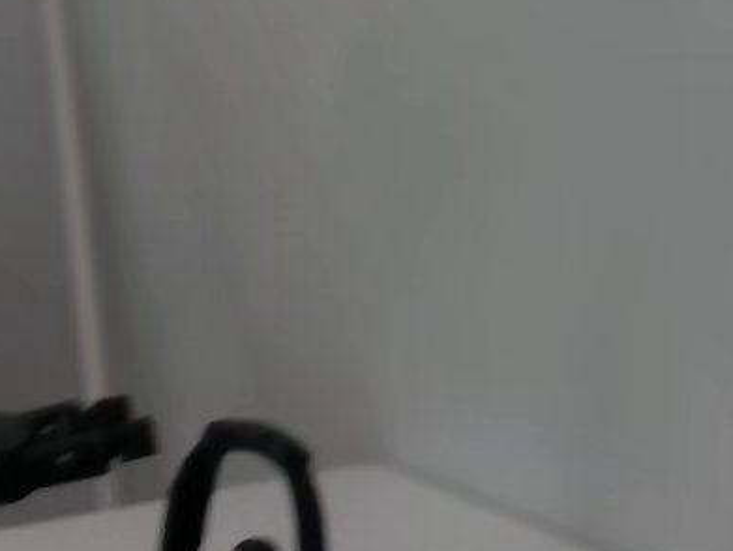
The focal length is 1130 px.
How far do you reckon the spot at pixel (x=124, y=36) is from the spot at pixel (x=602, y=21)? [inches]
32.4
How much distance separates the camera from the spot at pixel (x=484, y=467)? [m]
0.839
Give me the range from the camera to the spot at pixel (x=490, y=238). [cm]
77.4
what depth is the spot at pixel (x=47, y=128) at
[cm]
149.9
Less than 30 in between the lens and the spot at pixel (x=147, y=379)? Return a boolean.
False
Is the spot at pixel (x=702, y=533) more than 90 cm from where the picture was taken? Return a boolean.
False
